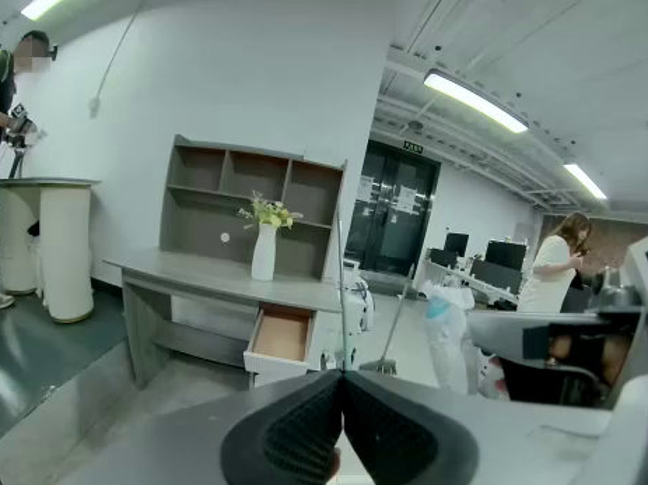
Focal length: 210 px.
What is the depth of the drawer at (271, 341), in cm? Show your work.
True size ≈ 20.5 cm
Endpoints: (251, 338), (309, 348)
Apparent size = √((309 − 251)² + (348 − 338)²) = 59 px
Distance = focal length × true size / apparent size = 210 × 20.5 / 59 = 73.0 cm
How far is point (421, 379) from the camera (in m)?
1.55
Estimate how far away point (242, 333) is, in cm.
106.3
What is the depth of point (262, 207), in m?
0.79
